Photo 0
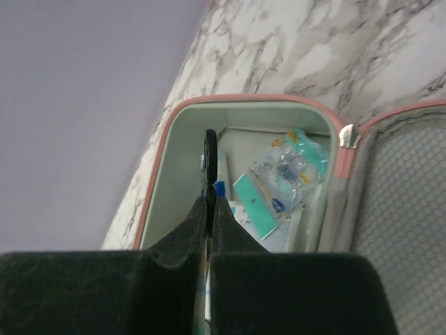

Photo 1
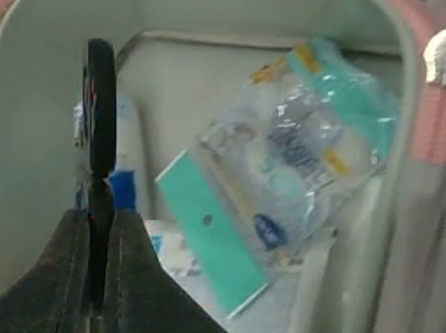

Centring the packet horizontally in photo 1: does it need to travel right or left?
left
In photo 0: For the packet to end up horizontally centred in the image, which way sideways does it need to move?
left
